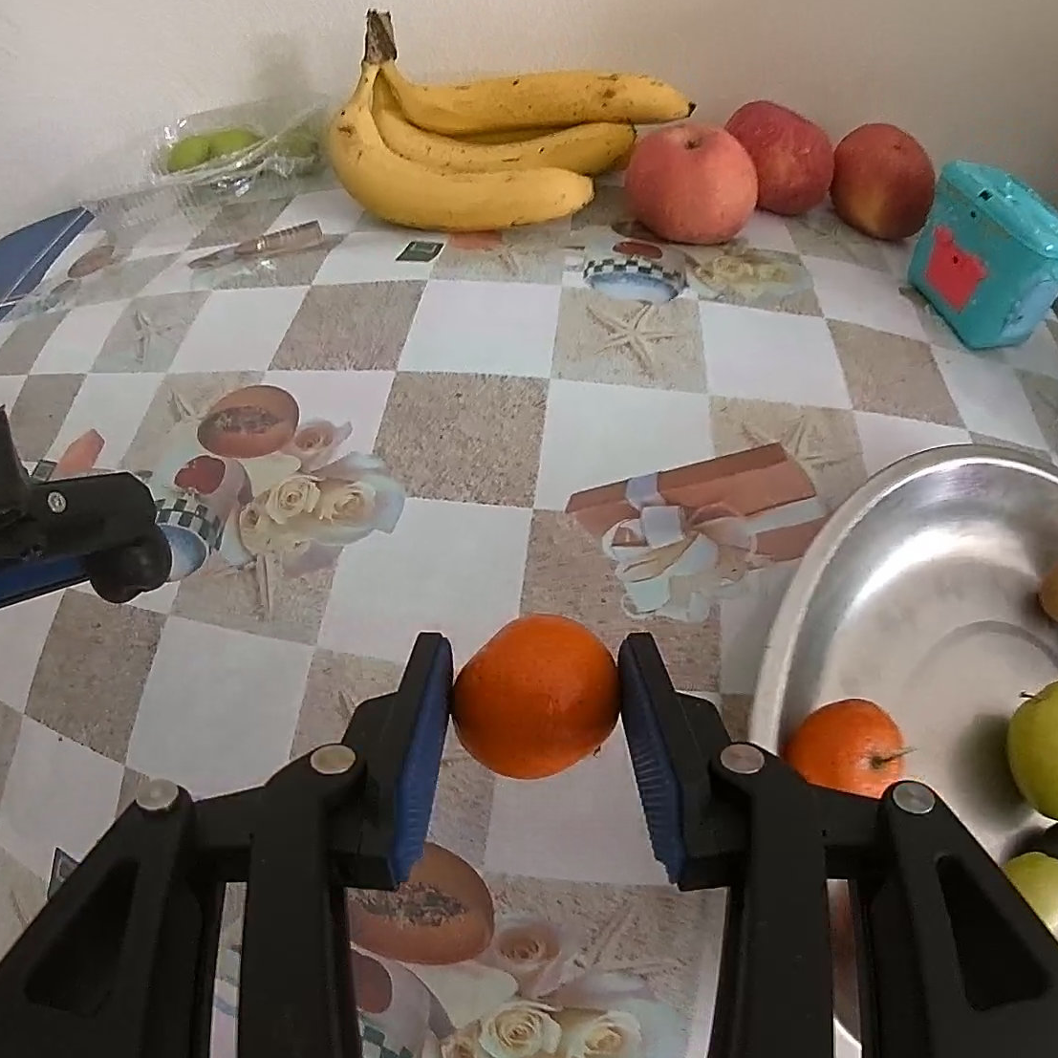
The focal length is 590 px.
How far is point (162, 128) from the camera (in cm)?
36.0
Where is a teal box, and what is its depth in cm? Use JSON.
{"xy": [996, 254], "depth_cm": 20.5}
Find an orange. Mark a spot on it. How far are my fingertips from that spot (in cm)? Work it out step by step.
Where the fingertips would meet: pixel (533, 661), depth ≈ 12.9 cm
Orange: pixel (539, 699), depth ≈ 10.6 cm
Ahead = object depth - fingertip depth = 10.6 - 12.9 = -2.3 cm
Right of the fingertips ≈ 0.1 cm
Down from the fingertips ≈ 0.1 cm
Straight-line distance = sqrt(ahead^2 + right^2 + down^2) = sqrt((-2.3)^2 + 0.1^2 + 0.1^2) = 2.3 cm
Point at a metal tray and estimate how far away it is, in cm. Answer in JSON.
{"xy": [911, 608], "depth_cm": 17.7}
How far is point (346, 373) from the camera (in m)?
0.248
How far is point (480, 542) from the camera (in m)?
0.203
